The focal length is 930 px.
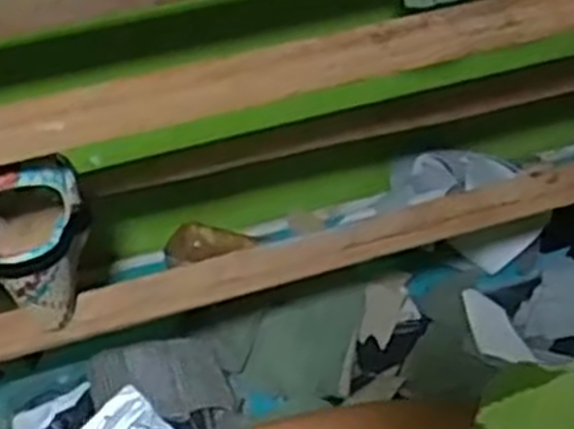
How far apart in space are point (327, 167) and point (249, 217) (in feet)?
0.402

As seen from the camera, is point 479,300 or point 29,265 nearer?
point 29,265

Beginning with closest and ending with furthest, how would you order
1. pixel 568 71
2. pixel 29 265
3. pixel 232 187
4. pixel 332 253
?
1. pixel 29 265
2. pixel 332 253
3. pixel 568 71
4. pixel 232 187

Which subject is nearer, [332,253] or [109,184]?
[332,253]

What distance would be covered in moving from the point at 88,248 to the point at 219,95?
22.39 inches

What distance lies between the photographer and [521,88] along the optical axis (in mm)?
978

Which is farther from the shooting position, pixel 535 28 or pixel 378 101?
pixel 378 101

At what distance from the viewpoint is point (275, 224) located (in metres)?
1.212

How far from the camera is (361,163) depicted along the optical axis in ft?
3.821

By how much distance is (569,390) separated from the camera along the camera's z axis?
37.1 centimetres

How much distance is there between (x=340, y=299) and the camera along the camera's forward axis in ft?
3.365

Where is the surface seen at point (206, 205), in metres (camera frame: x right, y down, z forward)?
(-0.101, -0.011, 1.164)

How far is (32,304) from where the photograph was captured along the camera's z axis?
722 millimetres

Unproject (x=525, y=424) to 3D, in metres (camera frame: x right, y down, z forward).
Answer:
(0.096, 0.084, 0.378)

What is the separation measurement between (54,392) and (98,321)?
0.248 m

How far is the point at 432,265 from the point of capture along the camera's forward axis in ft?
3.632

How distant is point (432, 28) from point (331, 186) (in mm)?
510

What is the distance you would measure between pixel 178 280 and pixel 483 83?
407mm

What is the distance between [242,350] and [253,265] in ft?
0.828

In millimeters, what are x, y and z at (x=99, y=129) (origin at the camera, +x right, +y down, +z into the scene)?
(-129, -58, 636)

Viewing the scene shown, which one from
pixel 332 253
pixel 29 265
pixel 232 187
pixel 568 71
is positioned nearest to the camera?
pixel 29 265

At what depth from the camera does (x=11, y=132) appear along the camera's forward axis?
2.067 ft

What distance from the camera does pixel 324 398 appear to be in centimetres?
98.0
